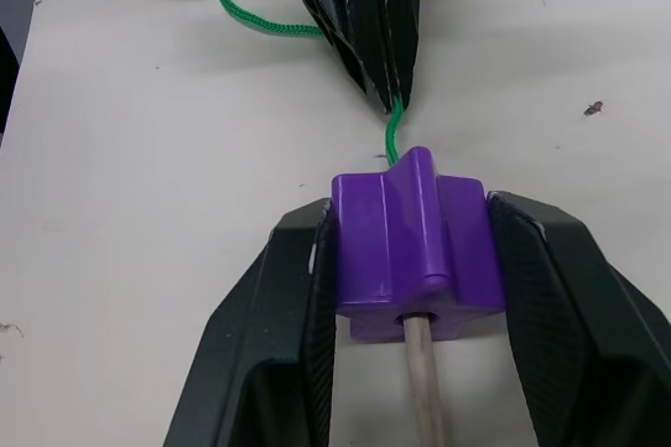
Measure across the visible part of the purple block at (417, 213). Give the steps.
True size ~ 3.0 cm
Endpoints: (415, 147), (420, 311)
Apparent size = sqrt((420 - 415)**2 + (311 - 147)**2) = 164 px
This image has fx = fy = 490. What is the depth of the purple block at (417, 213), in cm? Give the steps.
Depth = focal length * true size / apparent size = 490 * 3.0 / 164 = 9.0 cm
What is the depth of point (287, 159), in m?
0.124
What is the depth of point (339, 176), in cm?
9.8
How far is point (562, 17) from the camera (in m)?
0.151
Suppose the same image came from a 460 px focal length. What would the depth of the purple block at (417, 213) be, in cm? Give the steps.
Depth = focal length * true size / apparent size = 460 * 3.0 / 164 = 8.4 cm
